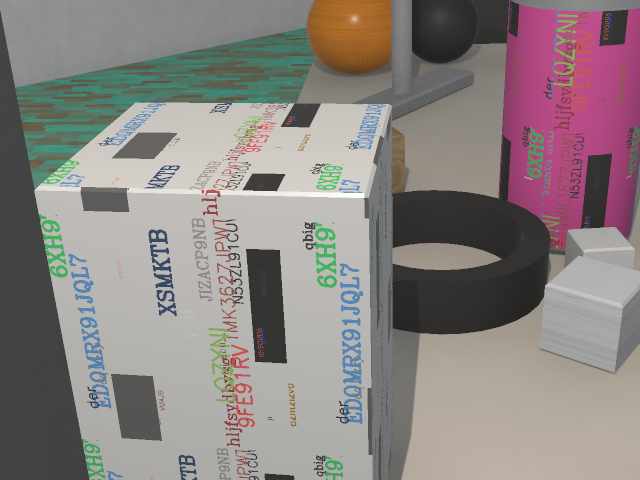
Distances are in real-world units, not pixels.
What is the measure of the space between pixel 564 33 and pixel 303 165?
0.706ft

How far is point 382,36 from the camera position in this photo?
0.700 m

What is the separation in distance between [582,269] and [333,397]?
0.552 feet

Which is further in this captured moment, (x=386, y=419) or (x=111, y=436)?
(x=386, y=419)

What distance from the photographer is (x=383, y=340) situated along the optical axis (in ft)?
0.796

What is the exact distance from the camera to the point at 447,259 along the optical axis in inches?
16.65

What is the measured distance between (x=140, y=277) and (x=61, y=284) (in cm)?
2.0

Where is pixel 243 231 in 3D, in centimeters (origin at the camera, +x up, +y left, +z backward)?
(0.2, 1.7, -19.5)

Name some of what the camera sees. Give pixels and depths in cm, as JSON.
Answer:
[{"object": "block", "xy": [592, 313], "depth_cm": 32.6}, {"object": "box", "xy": [228, 291], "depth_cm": 20.3}]

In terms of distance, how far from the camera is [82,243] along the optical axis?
203mm

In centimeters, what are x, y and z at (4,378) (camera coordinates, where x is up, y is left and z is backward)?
(-14.0, 32.0, -88.3)

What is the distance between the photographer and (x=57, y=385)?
101.8 cm

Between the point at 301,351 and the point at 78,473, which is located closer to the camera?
the point at 301,351

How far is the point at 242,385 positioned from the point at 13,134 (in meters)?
0.762

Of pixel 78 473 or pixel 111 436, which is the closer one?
pixel 111 436

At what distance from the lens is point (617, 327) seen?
1.057ft

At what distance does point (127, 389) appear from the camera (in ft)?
0.721

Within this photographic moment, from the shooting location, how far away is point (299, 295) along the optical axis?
200mm
